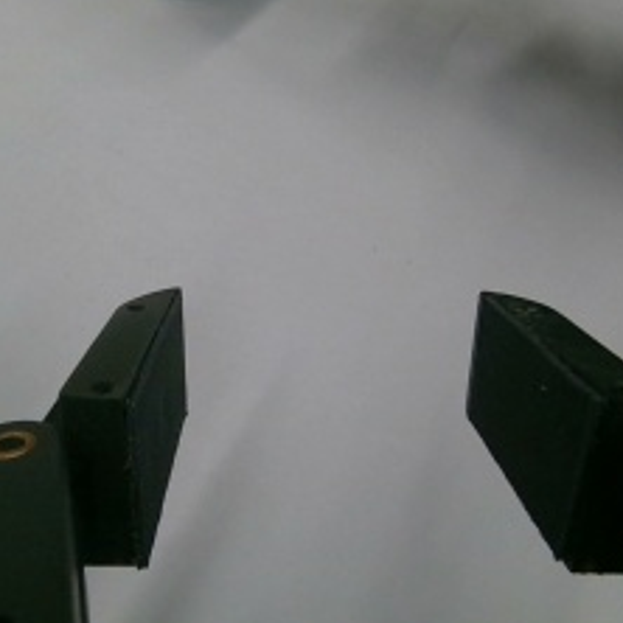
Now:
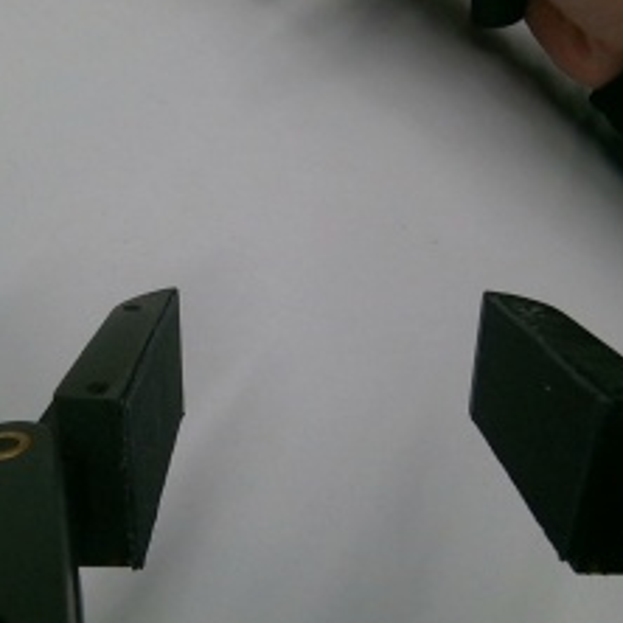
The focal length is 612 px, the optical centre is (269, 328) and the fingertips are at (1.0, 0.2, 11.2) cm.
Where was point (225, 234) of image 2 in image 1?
[216, 257]
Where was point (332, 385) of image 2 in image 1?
[333, 398]
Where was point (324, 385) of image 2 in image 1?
[324, 399]
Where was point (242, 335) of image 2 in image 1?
[240, 355]
